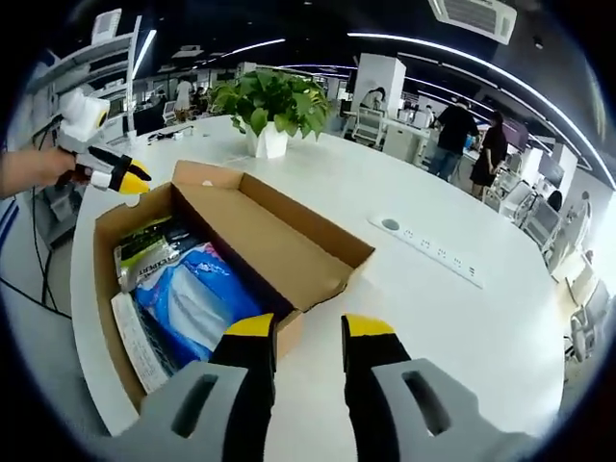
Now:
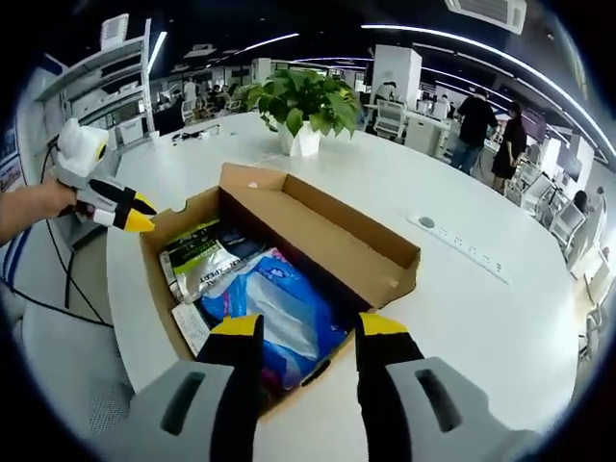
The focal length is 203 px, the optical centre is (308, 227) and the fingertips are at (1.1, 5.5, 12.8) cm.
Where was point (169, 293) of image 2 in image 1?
[117, 285]
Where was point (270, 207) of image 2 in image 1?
[219, 205]
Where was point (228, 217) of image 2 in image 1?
[179, 214]
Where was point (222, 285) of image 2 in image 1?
[154, 277]
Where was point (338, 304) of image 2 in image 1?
[265, 304]
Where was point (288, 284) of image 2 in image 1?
[211, 279]
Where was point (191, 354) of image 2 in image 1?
[120, 341]
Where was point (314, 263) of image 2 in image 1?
[241, 258]
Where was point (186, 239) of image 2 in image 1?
[138, 234]
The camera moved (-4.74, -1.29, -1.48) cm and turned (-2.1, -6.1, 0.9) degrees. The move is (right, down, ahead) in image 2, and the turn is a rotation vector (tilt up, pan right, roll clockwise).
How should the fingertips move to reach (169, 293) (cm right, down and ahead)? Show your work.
Same point in image 1: (117, 285)
Lens distortion: too large to triangulate
Depth ~ 21.6 cm
Right of the camera ~ -18.5 cm
Down from the camera ~ 8.8 cm
From the fingertips = (right, down, depth) - fingertips = (-18.5, 8.8, 21.6) - (1.1, 5.5, 12.8) = (-19.6, 3.3, 8.8) cm
Would closing now pinch that exact spot? no
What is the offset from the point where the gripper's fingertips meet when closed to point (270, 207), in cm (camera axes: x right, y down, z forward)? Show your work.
Same point in image 1: (219, 205)
Lens distortion: too large to triangulate
Depth ~ 30.0 cm
Right of the camera = (x - centre x) * depth / focal length = (270 - 308) * 30.0 / 203 = -5.6 cm
Down from the camera = (y - centre y) * depth / focal length = (207 - 227) * 30.0 / 203 = -3.0 cm
From the fingertips = (right, down, depth) - fingertips = (-5.6, -3.0, 30.0) - (1.1, 5.5, 12.8) = (-6.7, -8.5, 17.2) cm
Would closing now pinch that exact spot? no
